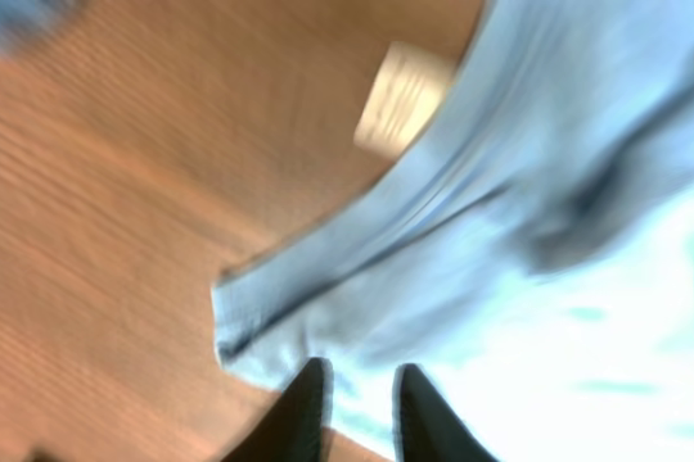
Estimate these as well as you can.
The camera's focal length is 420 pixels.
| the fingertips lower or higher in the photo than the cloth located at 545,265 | Lower |
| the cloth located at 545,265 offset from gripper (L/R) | Right by 6.7 cm |
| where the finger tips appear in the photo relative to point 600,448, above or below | Above |
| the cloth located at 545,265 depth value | 15.4 cm |
